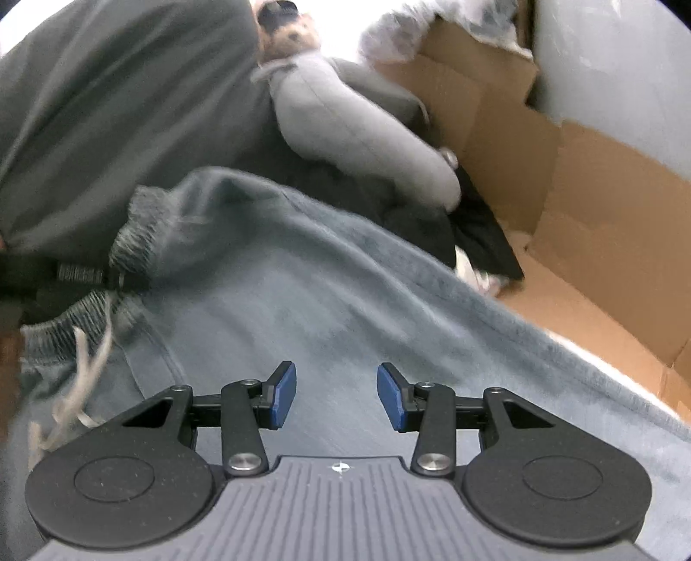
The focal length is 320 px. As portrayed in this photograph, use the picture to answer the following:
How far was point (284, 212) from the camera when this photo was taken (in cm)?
25.8

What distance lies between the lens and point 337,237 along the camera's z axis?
9.59 inches

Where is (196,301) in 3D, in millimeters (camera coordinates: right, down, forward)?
(-136, 7, 278)

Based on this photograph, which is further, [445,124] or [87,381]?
[445,124]

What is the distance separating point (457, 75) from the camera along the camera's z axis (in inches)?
14.50

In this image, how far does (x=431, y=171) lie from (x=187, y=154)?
0.27m

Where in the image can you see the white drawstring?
(87,358)

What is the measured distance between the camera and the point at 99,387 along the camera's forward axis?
21.5cm

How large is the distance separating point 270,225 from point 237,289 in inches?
2.50

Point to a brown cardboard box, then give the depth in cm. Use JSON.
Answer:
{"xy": [583, 194], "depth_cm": 32.1}

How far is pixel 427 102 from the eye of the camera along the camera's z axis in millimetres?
433

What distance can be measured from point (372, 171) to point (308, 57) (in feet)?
0.62

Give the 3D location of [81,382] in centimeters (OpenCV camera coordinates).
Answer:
(-24.1, 8.1, 21.4)

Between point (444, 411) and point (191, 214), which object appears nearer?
point (444, 411)

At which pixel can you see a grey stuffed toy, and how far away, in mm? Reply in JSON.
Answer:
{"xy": [359, 129], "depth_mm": 283}

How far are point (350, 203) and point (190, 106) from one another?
0.22 m

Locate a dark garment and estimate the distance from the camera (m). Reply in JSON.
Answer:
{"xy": [475, 233], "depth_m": 0.389}

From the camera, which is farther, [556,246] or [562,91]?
[556,246]

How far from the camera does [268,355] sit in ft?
0.81

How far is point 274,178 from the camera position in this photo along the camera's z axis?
1.051ft

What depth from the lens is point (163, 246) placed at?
0.26 metres
